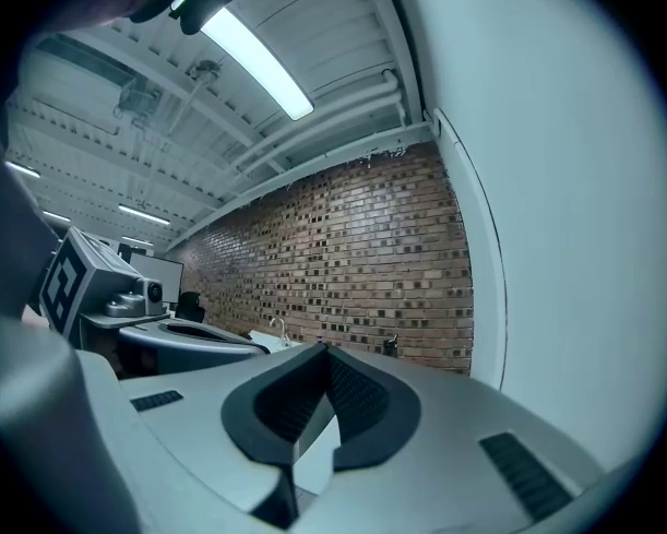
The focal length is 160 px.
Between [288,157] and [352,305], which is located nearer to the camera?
[352,305]

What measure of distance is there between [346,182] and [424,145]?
29.45 inches

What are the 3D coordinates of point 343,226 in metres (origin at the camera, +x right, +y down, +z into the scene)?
(0.079, -0.325, 1.305)

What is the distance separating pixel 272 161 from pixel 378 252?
1616 mm

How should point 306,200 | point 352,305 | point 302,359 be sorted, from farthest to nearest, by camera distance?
point 306,200, point 352,305, point 302,359

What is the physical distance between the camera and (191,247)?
308.2cm

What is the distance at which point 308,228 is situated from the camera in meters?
1.473

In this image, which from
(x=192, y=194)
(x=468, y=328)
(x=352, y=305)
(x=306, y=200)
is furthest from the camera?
(x=192, y=194)

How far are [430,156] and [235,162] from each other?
6.482 feet

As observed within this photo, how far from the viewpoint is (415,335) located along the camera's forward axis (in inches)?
36.40

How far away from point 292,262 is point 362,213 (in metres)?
0.759

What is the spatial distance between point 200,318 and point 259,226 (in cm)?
119.0

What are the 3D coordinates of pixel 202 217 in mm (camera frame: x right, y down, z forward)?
(-3195, -1196, 3317)

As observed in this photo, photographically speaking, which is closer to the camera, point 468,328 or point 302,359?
point 302,359

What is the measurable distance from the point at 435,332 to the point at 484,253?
0.529 metres

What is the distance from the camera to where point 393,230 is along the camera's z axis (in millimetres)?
1112

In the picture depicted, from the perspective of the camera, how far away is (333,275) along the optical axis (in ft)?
4.154

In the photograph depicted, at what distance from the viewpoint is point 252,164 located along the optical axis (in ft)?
5.218

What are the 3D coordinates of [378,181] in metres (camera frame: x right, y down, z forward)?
(0.365, -0.692, 1.233)

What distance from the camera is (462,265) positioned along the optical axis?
0.870 m

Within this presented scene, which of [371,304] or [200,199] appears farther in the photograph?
[200,199]

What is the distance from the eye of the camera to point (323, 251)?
4.428 ft

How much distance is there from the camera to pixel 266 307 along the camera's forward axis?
5.043 ft
